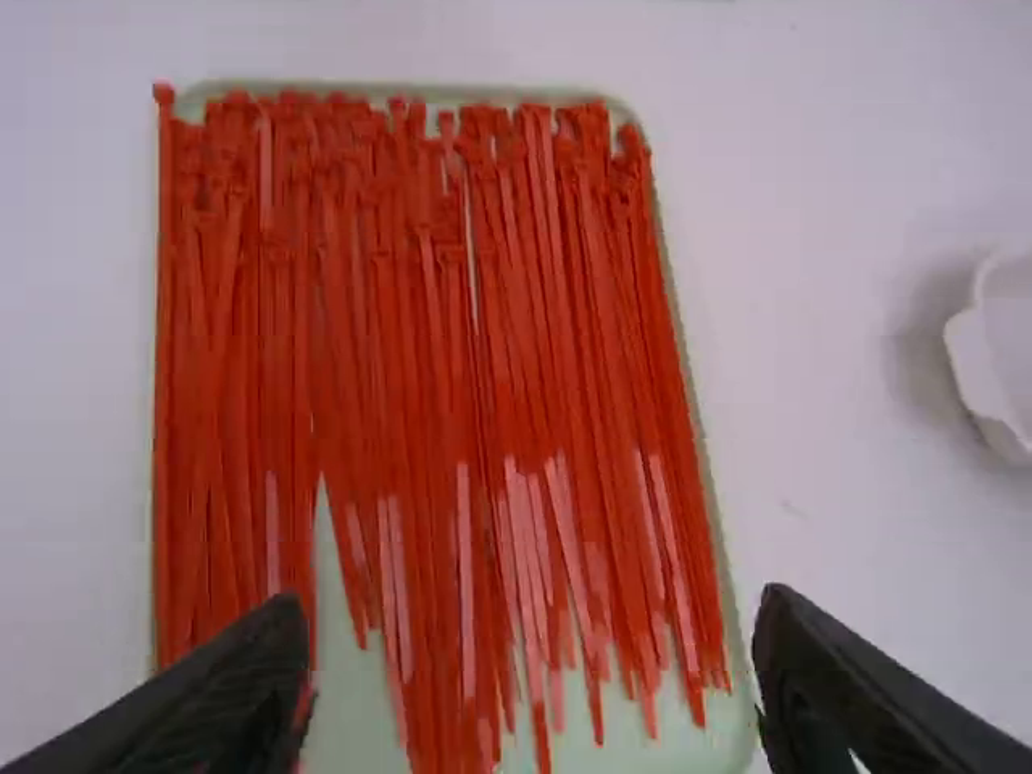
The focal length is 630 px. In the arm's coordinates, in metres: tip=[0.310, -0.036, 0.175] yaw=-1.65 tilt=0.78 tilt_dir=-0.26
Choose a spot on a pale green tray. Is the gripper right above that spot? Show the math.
Pale green tray: at (710, 734)
Spot straight below the gripper: (456, 602)
Gap right in the image ≈ 0.123 m
Gap up in the image ≈ -0.061 m
Image right, in the arm's axes = (cos(yaw), sin(yaw)) = (cos(-1.65), sin(-1.65)) = (-0.079, -0.997)
Image up, in the arm's axes = (-sin(yaw), cos(yaw)) = (0.997, -0.079)
Move = gap right × image right + gap up × image up = 0.123 × (-0.079, -0.997) + (-0.061) × (0.997, -0.079) = (-0.071, -0.118) m
Target = tip + move = (0.310, -0.036) + (-0.071, -0.118) = (0.239, -0.154) m
Length of the move = √((-0.071)² + (-0.118)²) = 0.138 m
Lined up (within 0.02 m)? 0.138 ≥ 0.02, so no
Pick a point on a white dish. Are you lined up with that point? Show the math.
White dish: at (992, 371)
Spot straight below the gripper: (456, 602)
Gap right in the image ≈ 0.282 m
Gap up in the image ≈ 0.116 m
Image right, in the arm's axes = (cos(yaw), sin(yaw)) = (cos(-1.65), sin(-1.65)) = (-0.079, -0.997)
Image up, in the arm's axes = (-sin(yaw), cos(yaw)) = (0.997, -0.079)
Move = gap right × image right + gap up × image up = 0.282 × (-0.079, -0.997) + 0.116 × (0.997, -0.079) = (0.093, -0.290) m
Target = tip + move = (0.310, -0.036) + (0.093, -0.290) = (0.403, -0.326) m
Length of the move = √(0.093² + (-0.290)²) = 0.305 m
Lined up (within 0.02 m)? 0.305 ≥ 0.02, so no
